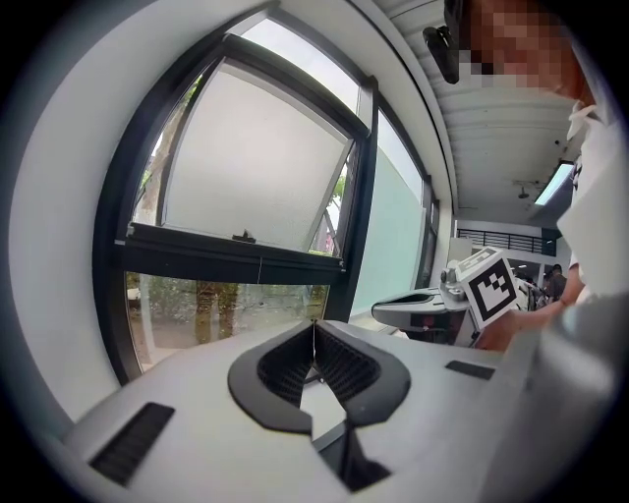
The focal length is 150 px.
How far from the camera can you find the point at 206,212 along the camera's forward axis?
1.890ft

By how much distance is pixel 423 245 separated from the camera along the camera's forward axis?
1790 mm

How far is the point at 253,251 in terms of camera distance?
43.6cm

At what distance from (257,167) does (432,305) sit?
0.764 m

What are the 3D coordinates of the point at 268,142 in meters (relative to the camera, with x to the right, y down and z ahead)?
(-0.204, -0.499, 0.586)

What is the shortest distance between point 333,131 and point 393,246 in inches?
41.43

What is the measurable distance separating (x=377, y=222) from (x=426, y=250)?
1.376m

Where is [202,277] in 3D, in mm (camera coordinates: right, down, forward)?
(-307, 76, 357)

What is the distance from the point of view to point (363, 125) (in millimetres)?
648

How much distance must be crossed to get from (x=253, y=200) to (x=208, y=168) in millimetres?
247

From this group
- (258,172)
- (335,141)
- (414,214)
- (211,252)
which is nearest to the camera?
(211,252)

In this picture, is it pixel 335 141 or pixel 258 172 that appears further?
pixel 335 141

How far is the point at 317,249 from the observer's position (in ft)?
2.973

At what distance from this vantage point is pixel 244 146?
541 mm

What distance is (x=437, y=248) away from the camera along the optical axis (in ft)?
7.618

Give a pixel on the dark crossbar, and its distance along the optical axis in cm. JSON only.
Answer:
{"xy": [236, 258], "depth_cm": 40.3}

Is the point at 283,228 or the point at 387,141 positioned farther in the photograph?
the point at 387,141

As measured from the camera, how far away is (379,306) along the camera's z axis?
191 millimetres
